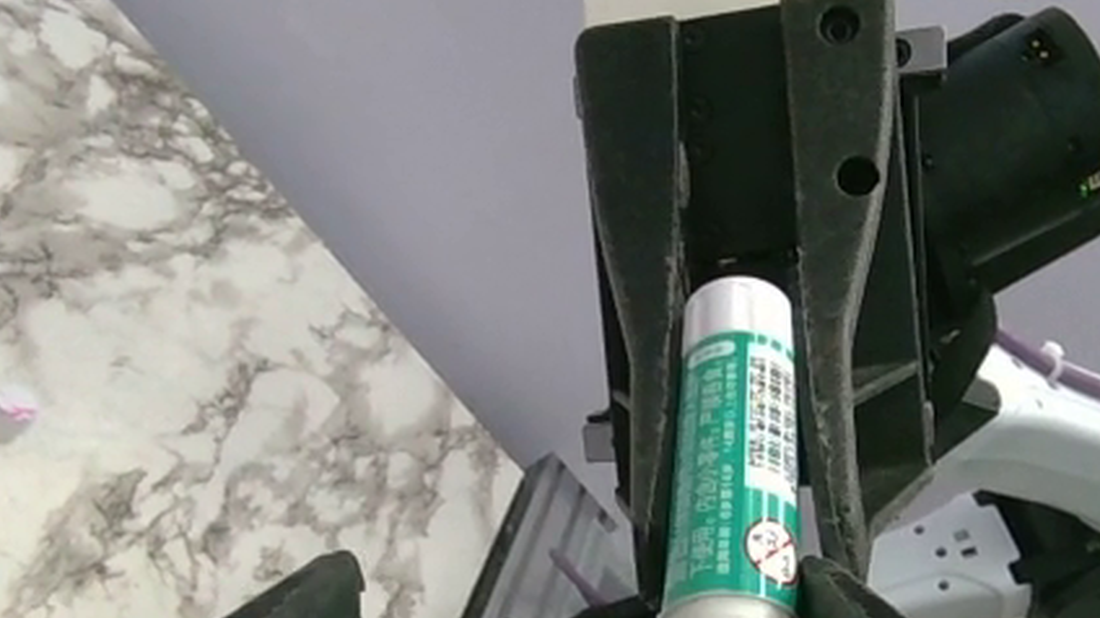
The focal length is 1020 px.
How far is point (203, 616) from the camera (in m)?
0.510
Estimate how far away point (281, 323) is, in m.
0.680
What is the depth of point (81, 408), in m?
0.512
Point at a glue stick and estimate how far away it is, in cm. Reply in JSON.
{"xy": [732, 543], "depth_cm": 13.9}
